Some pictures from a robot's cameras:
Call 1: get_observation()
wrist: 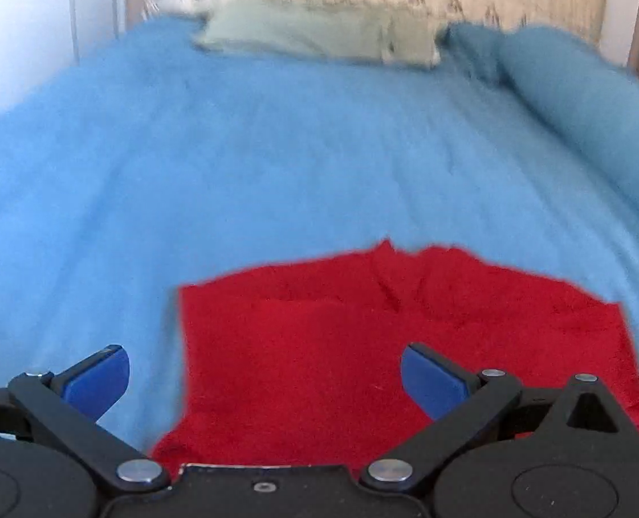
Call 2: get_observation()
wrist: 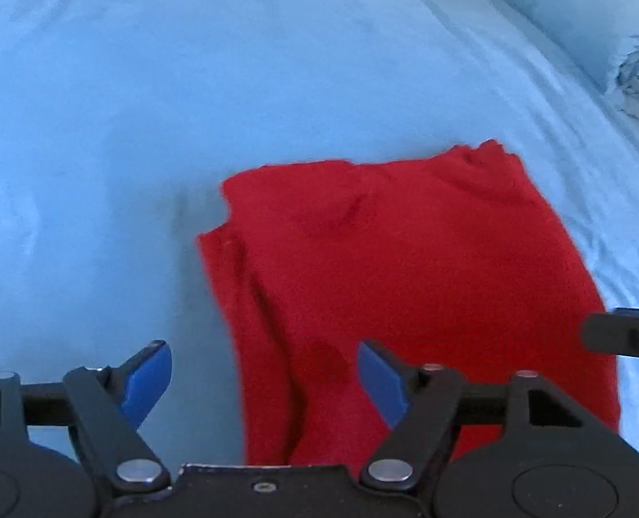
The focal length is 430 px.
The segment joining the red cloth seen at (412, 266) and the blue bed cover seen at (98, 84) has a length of 273 millimetres.
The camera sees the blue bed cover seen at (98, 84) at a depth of 284 millimetres.
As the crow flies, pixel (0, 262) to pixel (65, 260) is 41 millimetres.
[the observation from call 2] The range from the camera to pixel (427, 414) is 82 millimetres.
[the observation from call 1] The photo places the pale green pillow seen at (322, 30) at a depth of 1036 millimetres.
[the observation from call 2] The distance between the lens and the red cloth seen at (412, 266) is 210 millimetres.
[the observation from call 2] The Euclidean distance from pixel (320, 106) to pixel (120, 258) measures 193 millimetres.
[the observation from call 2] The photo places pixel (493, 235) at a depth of 231 millimetres.
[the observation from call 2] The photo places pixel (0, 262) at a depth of 182 millimetres.
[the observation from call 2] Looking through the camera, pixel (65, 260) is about 193 millimetres away.
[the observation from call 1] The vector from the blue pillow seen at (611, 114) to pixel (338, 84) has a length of 594 millimetres.
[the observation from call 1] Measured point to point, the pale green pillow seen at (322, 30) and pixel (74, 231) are 915 millimetres apart.
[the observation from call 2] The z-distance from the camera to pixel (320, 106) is 313 millimetres.
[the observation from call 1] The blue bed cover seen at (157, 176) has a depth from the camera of 497 millimetres.
